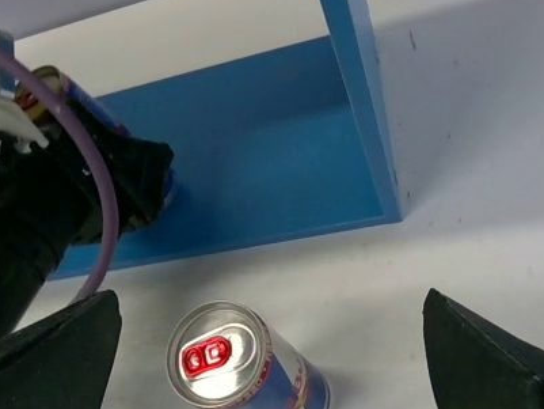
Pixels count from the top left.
Ranking the spot at pixel (421, 254) and the spot at pixel (365, 147) by depth, the farther comes out as the spot at pixel (421, 254).
The picture puts the blue can at (247, 372) at a depth of 0.239 metres.
Relative to the camera, the spot at pixel (498, 112) sits at a depth of 0.415 metres.
The blue can at (247, 372) and the spot at pixel (421, 254) sit about 0.187 metres from each other.
The spot at pixel (265, 36) appears at a camera distance of 0.538 metres.
